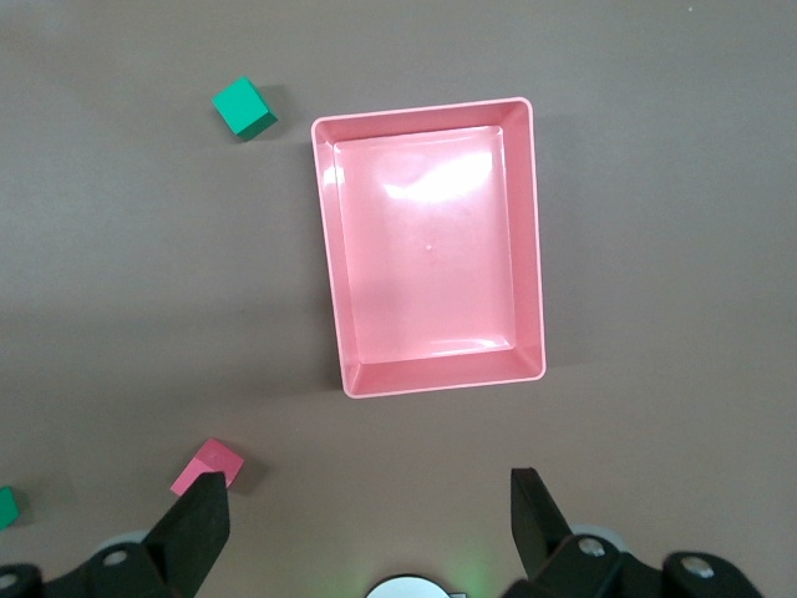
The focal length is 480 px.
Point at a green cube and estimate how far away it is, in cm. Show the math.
Pixel: (242, 109)
Endpoints: (226, 122), (262, 96)
Apparent size = sqrt((262 - 226)**2 + (122 - 96)**2) = 44 px
True size ~ 5.3 cm
Depth = focal length * true size / apparent size = 480 * 5.3 / 44 = 57.8 cm
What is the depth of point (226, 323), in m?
0.657
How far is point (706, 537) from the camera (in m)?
0.726
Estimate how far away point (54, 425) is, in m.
0.682
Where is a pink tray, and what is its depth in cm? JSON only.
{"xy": [429, 371], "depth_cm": 62.5}
